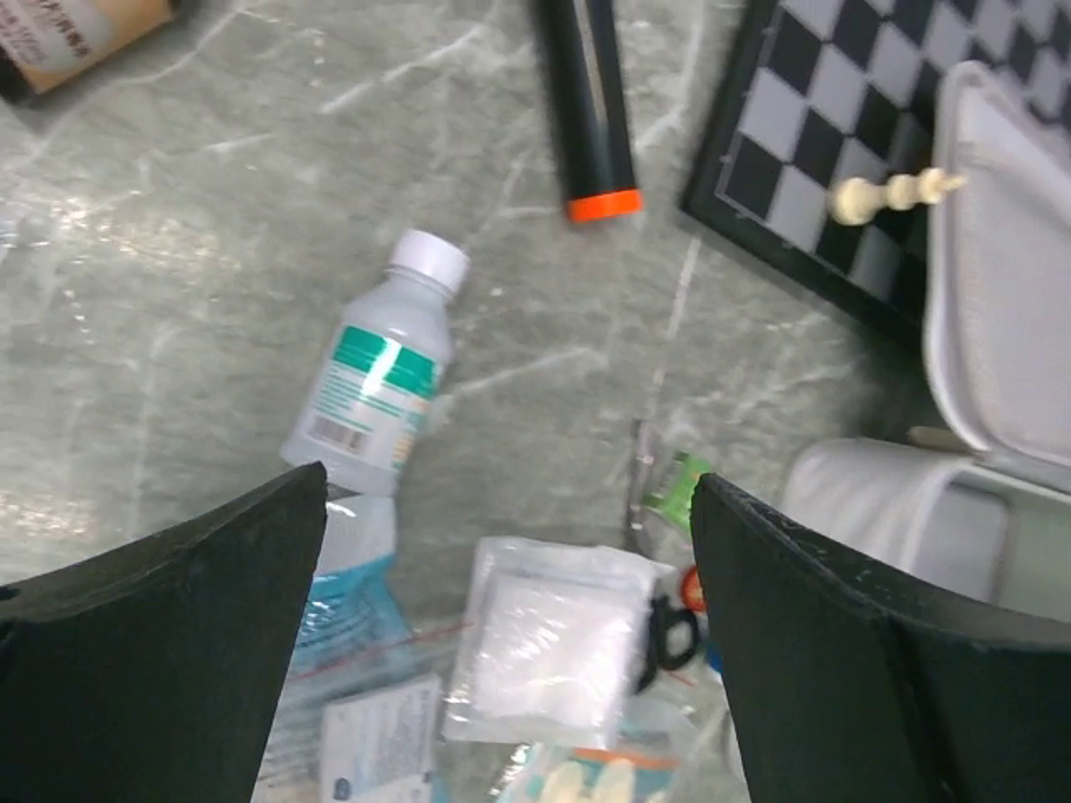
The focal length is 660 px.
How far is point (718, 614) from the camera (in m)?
0.127
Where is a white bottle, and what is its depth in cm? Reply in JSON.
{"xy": [362, 417], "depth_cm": 23.3}
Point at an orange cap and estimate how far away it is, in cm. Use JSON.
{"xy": [623, 201], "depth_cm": 28.8}
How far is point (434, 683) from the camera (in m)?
0.284
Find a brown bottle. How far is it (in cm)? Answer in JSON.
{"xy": [54, 40], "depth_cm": 19.1}
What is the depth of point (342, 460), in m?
0.232
